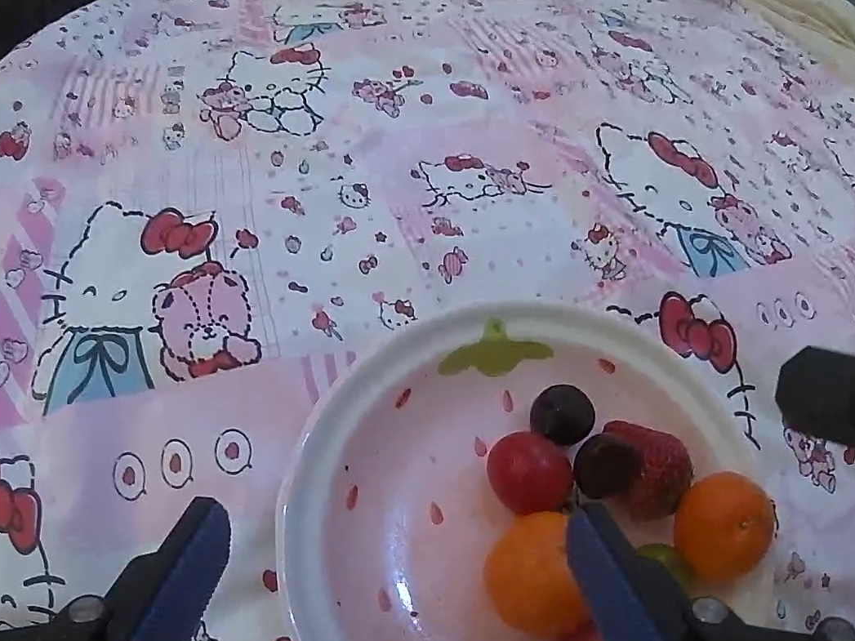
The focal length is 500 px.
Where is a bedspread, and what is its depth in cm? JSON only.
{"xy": [168, 223], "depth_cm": 24.1}
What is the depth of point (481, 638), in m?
0.167
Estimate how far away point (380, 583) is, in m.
0.174
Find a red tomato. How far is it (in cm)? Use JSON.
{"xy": [531, 477], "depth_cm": 17.6}
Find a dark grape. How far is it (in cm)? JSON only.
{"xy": [563, 414], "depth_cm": 19.5}
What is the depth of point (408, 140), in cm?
29.2
